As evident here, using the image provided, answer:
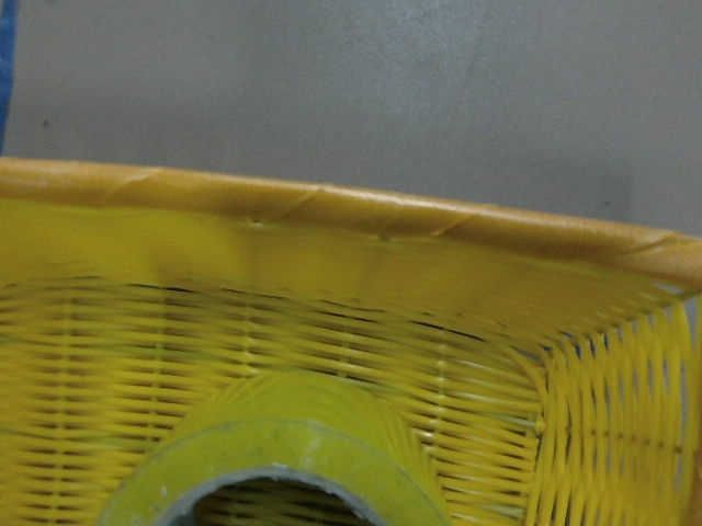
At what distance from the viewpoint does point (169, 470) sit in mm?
141

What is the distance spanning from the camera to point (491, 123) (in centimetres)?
20.4

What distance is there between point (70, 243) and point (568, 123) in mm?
189

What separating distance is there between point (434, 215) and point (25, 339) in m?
0.162

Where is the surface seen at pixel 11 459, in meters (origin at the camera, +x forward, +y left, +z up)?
(0.191, 0.129, -0.075)

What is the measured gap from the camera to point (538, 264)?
0.140 metres

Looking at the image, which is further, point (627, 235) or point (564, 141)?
point (564, 141)

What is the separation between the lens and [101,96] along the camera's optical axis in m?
0.203

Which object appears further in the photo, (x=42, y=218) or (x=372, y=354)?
(x=372, y=354)

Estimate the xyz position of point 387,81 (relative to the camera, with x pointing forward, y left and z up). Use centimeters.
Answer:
(20.4, -1.4, 7.2)

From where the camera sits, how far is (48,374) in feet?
0.627

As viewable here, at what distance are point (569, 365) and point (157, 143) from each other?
0.178 meters

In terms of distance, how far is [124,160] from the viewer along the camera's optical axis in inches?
7.99

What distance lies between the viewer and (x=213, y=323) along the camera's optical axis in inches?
7.57

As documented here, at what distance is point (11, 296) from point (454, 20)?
0.203 metres

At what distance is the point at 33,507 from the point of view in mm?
191

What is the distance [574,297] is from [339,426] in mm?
81

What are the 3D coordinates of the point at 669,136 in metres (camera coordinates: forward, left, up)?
(0.204, -0.128, 0.050)

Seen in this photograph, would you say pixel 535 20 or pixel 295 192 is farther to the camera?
pixel 535 20

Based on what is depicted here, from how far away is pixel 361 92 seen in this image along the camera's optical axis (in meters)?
0.204

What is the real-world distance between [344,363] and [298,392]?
3.0 centimetres
